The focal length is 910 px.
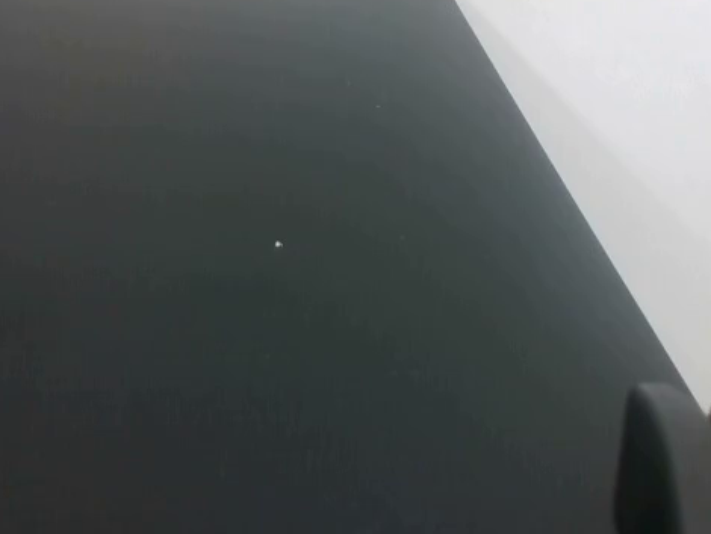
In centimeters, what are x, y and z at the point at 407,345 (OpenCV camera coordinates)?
(1.9, 2.9, 33.4)

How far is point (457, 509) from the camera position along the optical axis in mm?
281

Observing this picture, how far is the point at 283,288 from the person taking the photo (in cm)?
34.3

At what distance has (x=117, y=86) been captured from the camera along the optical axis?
429 millimetres

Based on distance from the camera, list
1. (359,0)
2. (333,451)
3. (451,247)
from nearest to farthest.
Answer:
(333,451) < (451,247) < (359,0)

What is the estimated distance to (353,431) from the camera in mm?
296

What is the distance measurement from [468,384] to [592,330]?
0.069 metres

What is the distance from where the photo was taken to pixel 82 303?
31.5 centimetres

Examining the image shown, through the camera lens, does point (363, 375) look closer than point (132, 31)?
Yes

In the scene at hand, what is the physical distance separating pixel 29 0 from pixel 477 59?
0.245 m

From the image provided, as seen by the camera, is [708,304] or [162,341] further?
[708,304]

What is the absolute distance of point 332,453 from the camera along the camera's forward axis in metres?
0.287

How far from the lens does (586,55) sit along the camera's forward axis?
584 millimetres

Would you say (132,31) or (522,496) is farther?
(132,31)

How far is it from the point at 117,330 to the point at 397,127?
7.89 inches

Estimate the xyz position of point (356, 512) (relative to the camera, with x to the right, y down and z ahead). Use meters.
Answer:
(0.000, 0.073, 0.272)

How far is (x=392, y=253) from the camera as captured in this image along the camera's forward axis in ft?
1.228

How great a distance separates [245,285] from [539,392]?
0.374ft

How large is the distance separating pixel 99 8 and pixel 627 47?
312 millimetres

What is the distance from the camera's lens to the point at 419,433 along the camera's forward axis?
301mm

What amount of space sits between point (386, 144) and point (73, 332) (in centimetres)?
19.2

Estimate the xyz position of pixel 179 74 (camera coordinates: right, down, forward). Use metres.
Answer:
(-0.085, -0.093, 0.449)

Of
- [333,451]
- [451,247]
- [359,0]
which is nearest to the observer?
[333,451]
